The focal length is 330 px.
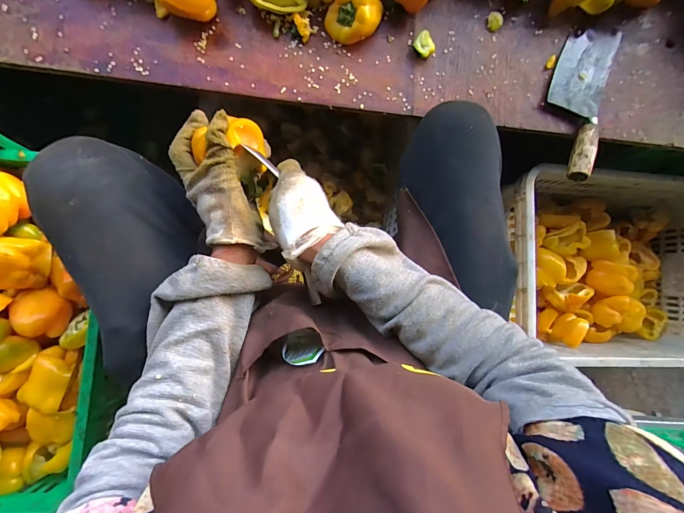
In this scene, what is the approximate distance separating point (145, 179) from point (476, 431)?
1.337 ft

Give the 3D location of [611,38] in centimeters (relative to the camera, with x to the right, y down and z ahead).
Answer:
(44.9, -36.1, 53.4)

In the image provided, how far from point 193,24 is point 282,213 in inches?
13.52

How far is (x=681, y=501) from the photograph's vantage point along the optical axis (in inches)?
6.16

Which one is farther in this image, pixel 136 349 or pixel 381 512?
pixel 136 349

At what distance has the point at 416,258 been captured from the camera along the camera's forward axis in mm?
420

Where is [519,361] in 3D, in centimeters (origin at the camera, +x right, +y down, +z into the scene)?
(15.3, 9.1, 27.4)

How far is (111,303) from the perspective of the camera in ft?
1.113

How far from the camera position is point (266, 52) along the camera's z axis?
0.481 meters

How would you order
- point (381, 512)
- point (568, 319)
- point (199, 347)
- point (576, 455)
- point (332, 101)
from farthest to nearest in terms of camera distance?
point (568, 319)
point (332, 101)
point (199, 347)
point (576, 455)
point (381, 512)

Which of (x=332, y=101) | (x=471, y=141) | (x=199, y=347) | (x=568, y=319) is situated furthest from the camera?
(x=568, y=319)

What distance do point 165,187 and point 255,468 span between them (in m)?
0.336

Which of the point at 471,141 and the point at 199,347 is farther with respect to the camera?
the point at 471,141

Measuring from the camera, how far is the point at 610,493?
0.161m

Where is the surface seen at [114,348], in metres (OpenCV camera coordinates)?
(-0.240, 0.097, 0.348)

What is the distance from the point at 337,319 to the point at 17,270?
469 millimetres

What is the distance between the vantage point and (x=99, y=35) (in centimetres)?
45.4

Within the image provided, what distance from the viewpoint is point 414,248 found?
1.394ft

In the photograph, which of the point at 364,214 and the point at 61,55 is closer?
the point at 61,55

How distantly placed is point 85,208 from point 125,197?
35 mm

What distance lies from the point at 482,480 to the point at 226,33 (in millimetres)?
585

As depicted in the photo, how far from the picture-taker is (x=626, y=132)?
0.532 metres

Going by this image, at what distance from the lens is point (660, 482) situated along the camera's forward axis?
0.166 metres
